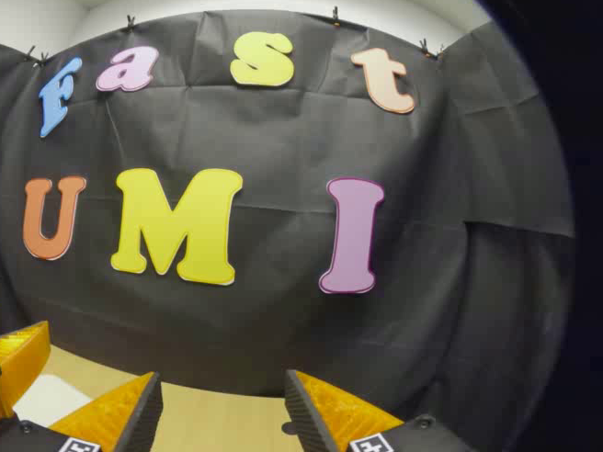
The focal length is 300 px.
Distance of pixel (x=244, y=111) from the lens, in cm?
77.3 cm
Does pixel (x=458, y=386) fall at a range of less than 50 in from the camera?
Yes
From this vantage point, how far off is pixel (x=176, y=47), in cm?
80.4 cm
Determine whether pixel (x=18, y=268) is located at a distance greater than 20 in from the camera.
Yes
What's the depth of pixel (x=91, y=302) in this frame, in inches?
26.7 in
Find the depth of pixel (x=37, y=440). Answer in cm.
3.8 cm
